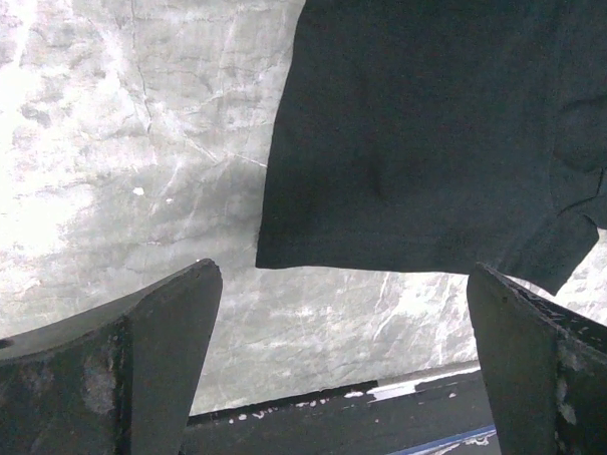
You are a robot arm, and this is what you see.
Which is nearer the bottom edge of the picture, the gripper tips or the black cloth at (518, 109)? the gripper tips
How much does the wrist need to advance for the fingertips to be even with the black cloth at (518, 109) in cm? about 9.4 cm
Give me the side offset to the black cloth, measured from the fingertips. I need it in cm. 8.3 cm to the right
